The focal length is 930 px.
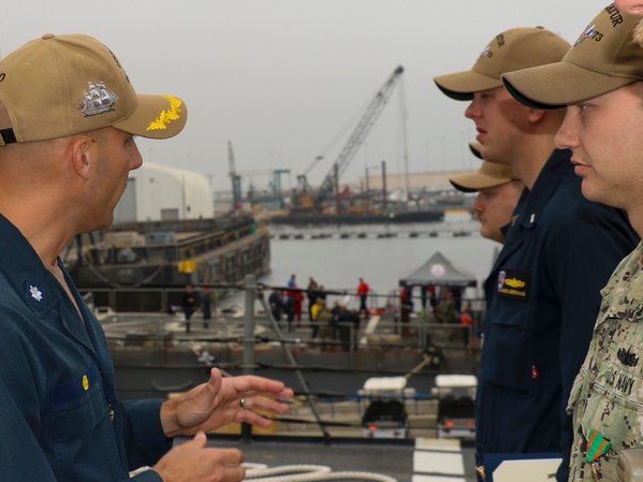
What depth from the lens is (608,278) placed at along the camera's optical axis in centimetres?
252

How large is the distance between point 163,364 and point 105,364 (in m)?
20.3

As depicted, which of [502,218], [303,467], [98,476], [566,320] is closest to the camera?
[98,476]

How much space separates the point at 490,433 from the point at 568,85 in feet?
3.98

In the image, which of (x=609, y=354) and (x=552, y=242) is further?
(x=552, y=242)

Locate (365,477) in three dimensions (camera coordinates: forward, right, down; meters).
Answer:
(5.23, 0.24, 1.30)

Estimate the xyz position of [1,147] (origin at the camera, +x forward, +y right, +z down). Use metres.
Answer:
(1.88, -0.66, -0.19)

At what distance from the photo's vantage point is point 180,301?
35979mm

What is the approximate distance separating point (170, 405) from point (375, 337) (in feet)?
75.7

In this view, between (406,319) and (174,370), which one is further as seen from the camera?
(406,319)

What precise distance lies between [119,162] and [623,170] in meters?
1.07

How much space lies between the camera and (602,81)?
2.05 m

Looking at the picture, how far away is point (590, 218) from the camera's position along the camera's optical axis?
261cm

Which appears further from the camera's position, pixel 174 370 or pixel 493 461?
pixel 174 370

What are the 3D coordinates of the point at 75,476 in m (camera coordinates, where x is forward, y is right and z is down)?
(1.79, -0.48, 0.46)

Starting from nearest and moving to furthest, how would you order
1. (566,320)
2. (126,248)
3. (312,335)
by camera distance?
(566,320)
(312,335)
(126,248)

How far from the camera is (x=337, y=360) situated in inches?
851

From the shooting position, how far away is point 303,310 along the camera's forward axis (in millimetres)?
39790

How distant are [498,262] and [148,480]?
1483 millimetres

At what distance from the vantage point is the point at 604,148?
6.77ft

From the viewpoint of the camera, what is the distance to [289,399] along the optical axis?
267cm

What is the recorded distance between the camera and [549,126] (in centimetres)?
305

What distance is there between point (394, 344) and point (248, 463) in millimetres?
17025
